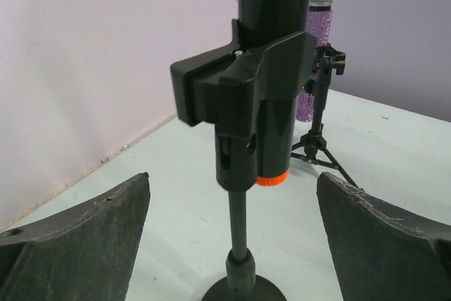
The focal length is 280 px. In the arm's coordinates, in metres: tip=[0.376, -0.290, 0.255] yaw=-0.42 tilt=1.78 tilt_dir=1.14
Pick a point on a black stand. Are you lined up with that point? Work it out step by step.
Black stand: at (313, 141)
Spot straight below the gripper: (233, 180)
Error right in the picture: about 0.114 m
Error up in the picture: about 0.257 m
Picture right, in the arm's axes = (cos(yaw), sin(yaw)) = (cos(-0.42), sin(-0.42)) = (0.913, -0.408)
Picture up, in the arm's axes = (-sin(yaw), cos(yaw)) = (0.408, 0.913)
Move = error right * picture right + error up * picture up = 0.114 * (0.913, -0.408) + 0.257 * (0.408, 0.913) = (0.209, 0.188) m
Target = tip + move = (0.376, -0.290) + (0.209, 0.188) = (0.585, -0.102) m
Distance to move = sqrt(0.209^2 + 0.188^2) = 0.281 m
Lined up (within 0.02 m)? 0.281 >= 0.02, so no
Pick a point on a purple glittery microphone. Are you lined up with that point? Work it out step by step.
Purple glittery microphone: at (319, 25)
Spot straight below the gripper: (233, 180)
Error right in the picture: about 0.124 m
Error up in the picture: about 0.333 m
Picture right, in the arm's axes = (cos(yaw), sin(yaw)) = (cos(-0.42), sin(-0.42)) = (0.913, -0.408)
Picture up, in the arm's axes = (-sin(yaw), cos(yaw)) = (0.408, 0.913)
Move = error right * picture right + error up * picture up = 0.124 * (0.913, -0.408) + 0.333 * (0.408, 0.913) = (0.249, 0.253) m
Target = tip + move = (0.376, -0.290) + (0.249, 0.253) = (0.625, -0.037) m
Distance to move = sqrt(0.249^2 + 0.253^2) = 0.355 m
Lined up (within 0.02 m)? 0.355 >= 0.02, so no
